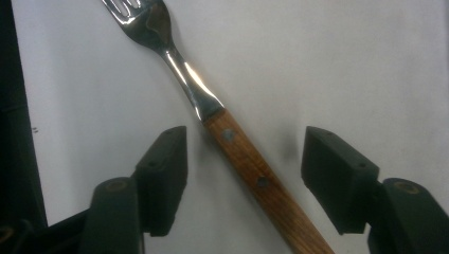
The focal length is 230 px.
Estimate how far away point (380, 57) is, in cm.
11.5
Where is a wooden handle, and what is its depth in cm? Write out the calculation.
Location: (301, 235)
Edges: (255, 197), (278, 180)
Span in pixels = √((278 - 255)² + (197 - 180)²) = 29 px
Actual span ≈ 1.4 cm
Distance from the camera = focal length · actual span / span in pixels = 230 · 1.4 / 29 = 11.1 cm
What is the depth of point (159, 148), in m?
0.078
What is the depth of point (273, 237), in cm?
12.2
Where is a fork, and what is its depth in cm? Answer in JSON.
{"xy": [142, 19], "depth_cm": 11.2}
